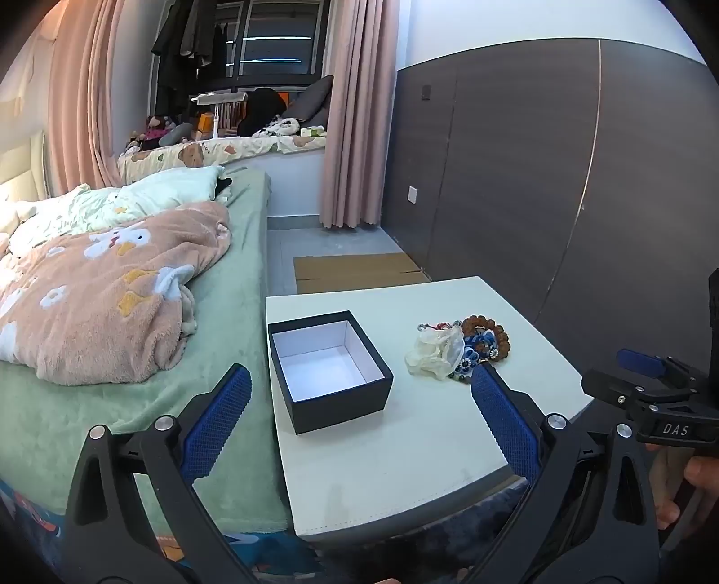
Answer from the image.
How far is the point at [288, 124] from the point at [476, 226] (millimetres)? Use a full sentence.
The direct distance between the point at [288, 124] and the point at [476, 226] works out to 1470 mm.
For this image, determine the depth of the point at [493, 300]. Measure in millimetres. Use a full sentence.
In this image, the depth of the point at [493, 300] is roughly 497 mm.
Is the point at [476, 226] less than 2000 mm from the camera? Answer yes or no.
Yes
Tell me the distance between the camera and the point at [427, 269]. Measure in millimetres. Use a full sentence.
The point at [427, 269] appears at a camera distance of 1459 mm.
Is it the case that the point at [253, 88] is closer to the camera than the point at [471, 235]? Answer yes or no.
No
Estimate depth: the point at [349, 504]. Measure in millimetres. Use a full sentence.
The point at [349, 504] lies at roughly 191 mm from the camera.
